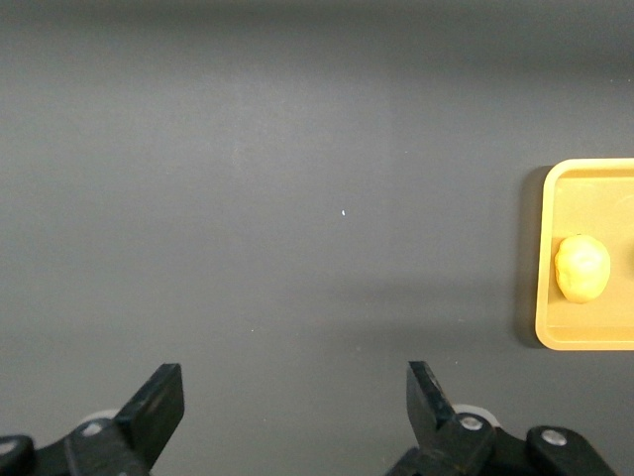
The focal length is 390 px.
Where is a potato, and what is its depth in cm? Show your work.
Position in the image: (581, 267)
Edge pixels: (582, 234), (582, 302)
Span in the image = 302 - 234 = 68 px
Physical span ≈ 9.1 cm
Distance from the camera = focal length * physical span / span in the image = 390 * 9.1 / 68 = 52.2 cm
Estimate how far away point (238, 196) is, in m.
0.55
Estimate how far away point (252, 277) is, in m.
0.56
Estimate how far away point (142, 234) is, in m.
0.56
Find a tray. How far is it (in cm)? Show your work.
Position in the image: (555, 332)
Edge pixels: (584, 160), (584, 350)
Span in the image = 350 - 160 = 190 px
Physical span ≈ 26.3 cm
Distance from the camera = focal length * physical span / span in the image = 390 * 26.3 / 190 = 54.0 cm
